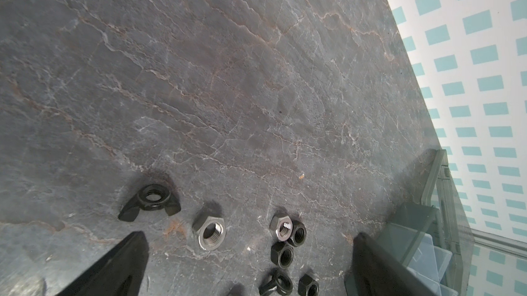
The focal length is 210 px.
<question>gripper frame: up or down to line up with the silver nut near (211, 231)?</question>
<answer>It's down.</answer>
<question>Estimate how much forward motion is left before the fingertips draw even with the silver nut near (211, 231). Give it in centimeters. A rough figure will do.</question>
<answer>Close to 6 cm.</answer>
